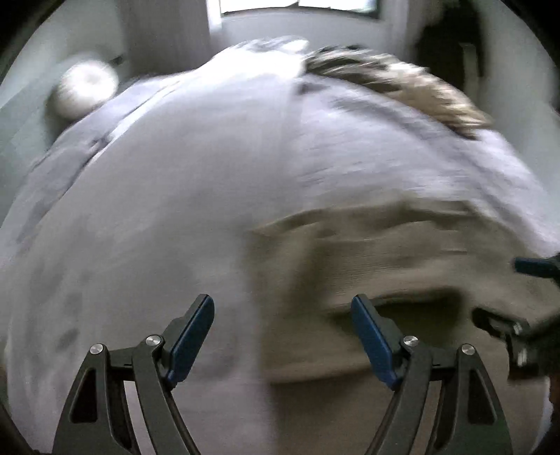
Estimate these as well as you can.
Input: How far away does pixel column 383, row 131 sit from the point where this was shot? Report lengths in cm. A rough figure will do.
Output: 37 cm
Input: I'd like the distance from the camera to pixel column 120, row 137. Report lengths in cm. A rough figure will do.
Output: 39 cm
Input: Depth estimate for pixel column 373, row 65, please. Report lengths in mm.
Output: 468 mm
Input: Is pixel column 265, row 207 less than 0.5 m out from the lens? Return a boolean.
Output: True
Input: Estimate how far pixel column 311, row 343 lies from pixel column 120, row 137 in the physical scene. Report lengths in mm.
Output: 590 mm
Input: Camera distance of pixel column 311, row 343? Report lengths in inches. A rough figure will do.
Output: 7 in
